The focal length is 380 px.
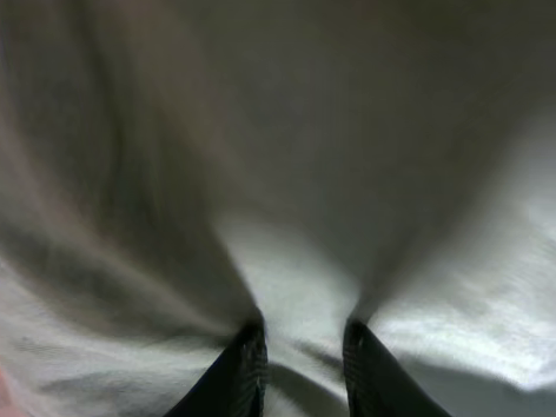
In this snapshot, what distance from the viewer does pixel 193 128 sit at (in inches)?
3.50

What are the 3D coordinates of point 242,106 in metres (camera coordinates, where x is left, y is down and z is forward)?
(0.008, -0.023, 0.086)

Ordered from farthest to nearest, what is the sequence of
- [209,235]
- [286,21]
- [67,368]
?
1. [67,368]
2. [209,235]
3. [286,21]

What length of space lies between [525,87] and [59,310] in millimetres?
140

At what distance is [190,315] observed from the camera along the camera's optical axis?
4.74 inches

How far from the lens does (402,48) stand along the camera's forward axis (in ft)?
0.258

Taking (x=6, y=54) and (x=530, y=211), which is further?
(x=530, y=211)

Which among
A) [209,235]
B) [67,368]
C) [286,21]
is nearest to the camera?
[286,21]

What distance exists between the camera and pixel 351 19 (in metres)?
0.072

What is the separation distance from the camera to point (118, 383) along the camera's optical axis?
0.463 feet

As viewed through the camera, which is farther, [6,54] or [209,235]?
[209,235]

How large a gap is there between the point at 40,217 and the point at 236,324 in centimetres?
6.2

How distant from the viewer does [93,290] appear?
114mm

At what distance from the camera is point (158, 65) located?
0.080 metres

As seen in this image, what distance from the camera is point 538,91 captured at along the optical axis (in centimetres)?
8.6

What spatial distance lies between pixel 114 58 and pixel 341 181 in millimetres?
58

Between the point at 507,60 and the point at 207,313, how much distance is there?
10.5 cm

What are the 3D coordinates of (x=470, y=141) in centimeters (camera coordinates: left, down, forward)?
(-4.9, -1.7, 9.4)

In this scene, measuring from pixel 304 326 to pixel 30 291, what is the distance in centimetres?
8.1

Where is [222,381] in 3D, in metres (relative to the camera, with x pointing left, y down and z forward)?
(0.009, 0.029, 0.065)

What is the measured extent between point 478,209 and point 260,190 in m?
0.062

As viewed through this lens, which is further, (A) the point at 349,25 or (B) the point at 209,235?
(B) the point at 209,235

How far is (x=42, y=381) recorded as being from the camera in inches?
5.36
